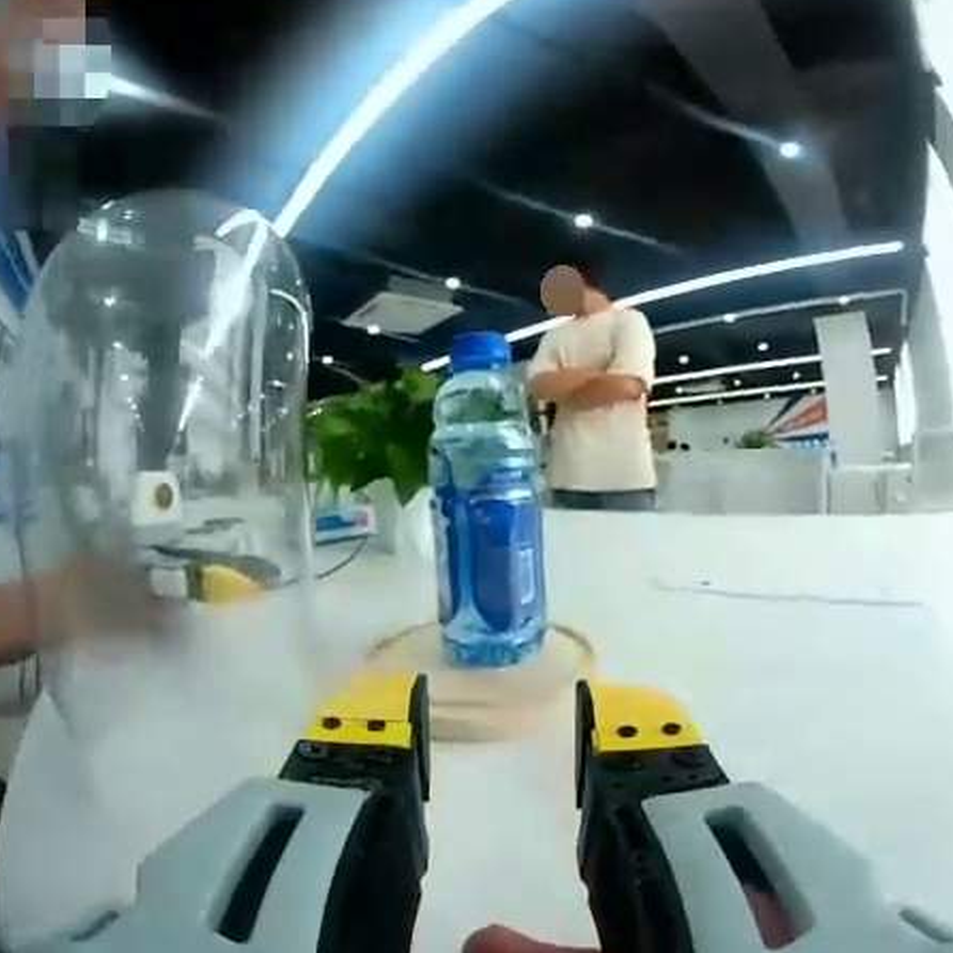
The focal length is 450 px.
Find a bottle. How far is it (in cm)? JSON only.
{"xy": [483, 460], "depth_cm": 25.8}
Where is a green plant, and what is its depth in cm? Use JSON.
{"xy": [370, 432], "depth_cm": 65.9}
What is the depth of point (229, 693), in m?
0.217
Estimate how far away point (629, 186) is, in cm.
262.7
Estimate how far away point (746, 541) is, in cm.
66.4
